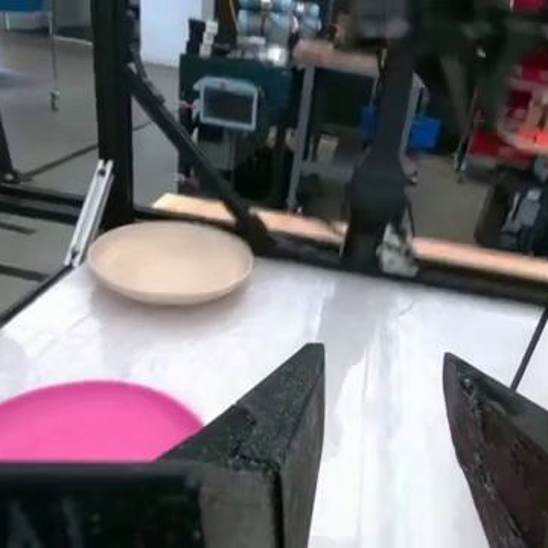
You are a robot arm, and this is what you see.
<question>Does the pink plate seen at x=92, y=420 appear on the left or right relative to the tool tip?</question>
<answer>left</answer>
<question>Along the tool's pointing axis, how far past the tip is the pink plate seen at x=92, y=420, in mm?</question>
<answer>around 222 mm</answer>
